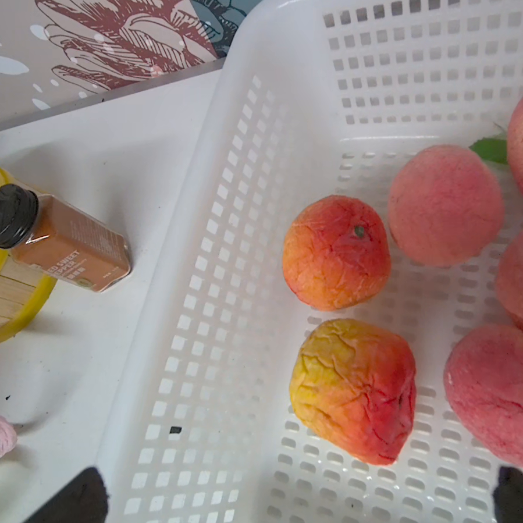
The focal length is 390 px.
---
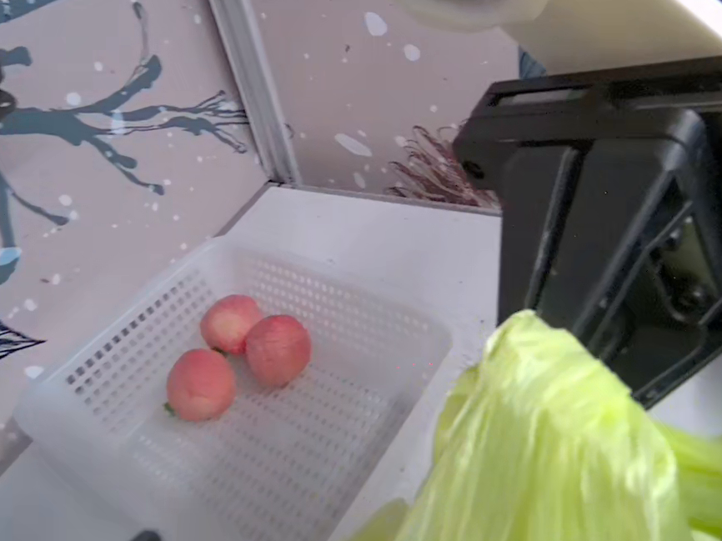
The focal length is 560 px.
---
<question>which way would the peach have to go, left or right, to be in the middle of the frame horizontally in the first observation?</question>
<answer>Left.</answer>
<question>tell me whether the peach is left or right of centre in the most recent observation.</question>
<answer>Left.</answer>
